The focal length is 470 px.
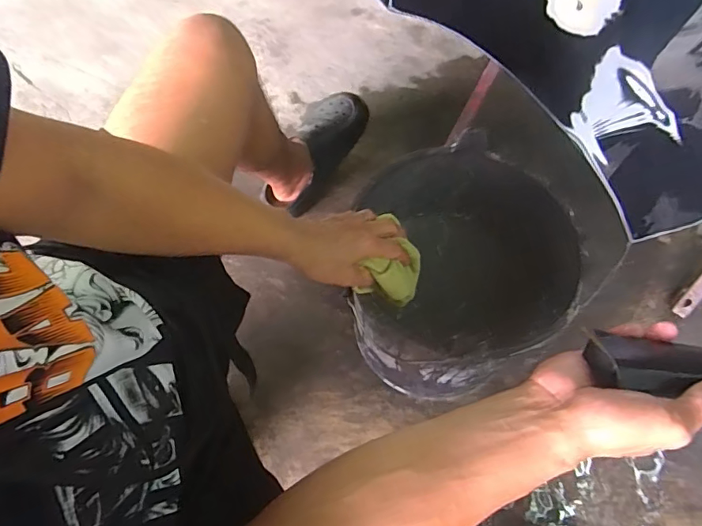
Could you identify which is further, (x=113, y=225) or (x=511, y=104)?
(x=511, y=104)

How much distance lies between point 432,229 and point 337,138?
0.29m

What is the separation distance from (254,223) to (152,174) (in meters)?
0.10

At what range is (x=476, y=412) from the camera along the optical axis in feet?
1.11

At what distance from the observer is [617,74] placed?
0.39 meters

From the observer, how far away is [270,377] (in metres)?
0.79

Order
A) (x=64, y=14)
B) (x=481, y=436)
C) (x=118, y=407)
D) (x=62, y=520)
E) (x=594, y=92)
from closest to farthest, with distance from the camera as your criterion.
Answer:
(x=62, y=520) → (x=118, y=407) → (x=481, y=436) → (x=594, y=92) → (x=64, y=14)

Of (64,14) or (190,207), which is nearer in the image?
(190,207)

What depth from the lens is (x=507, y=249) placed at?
74.8 cm

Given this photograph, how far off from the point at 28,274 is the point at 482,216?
25.36 inches

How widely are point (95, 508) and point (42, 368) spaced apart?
74 millimetres

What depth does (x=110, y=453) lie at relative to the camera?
10.28 inches

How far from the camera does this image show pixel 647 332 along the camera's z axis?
0.38m

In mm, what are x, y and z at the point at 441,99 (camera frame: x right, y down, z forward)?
(210, -379, 1090)

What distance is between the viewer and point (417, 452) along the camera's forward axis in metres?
0.32

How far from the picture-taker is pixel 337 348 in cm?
80.8

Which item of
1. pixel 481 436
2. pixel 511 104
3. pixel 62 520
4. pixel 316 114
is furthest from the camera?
pixel 511 104

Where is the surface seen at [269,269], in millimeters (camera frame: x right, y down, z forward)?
(-153, 13, 876)

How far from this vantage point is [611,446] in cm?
30.9

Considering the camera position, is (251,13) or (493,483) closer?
(493,483)

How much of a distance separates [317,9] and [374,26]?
0.501 ft

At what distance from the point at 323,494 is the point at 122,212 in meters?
0.24

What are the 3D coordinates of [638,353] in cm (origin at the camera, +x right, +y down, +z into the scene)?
(22.6, 7.1, 37.0)
